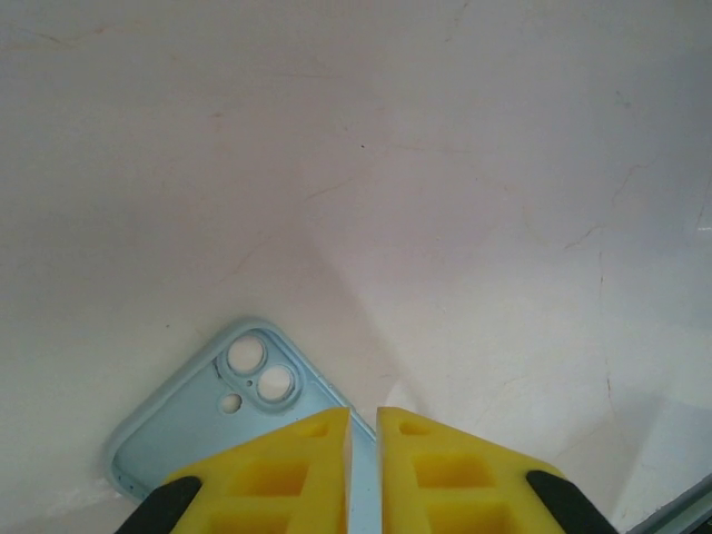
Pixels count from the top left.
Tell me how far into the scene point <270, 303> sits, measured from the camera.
173 mm
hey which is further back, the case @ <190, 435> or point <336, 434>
the case @ <190, 435>
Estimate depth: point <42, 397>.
138 mm
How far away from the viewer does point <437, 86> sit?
206 mm
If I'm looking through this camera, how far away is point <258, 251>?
169 mm
